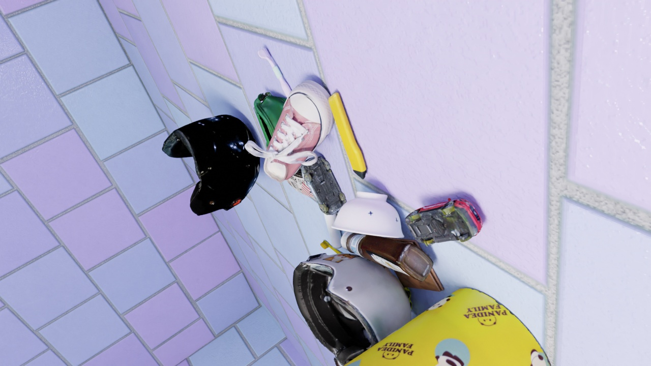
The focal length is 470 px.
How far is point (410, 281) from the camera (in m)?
0.799
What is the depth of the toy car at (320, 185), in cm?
90.9
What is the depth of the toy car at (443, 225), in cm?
60.7
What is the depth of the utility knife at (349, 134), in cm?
74.3
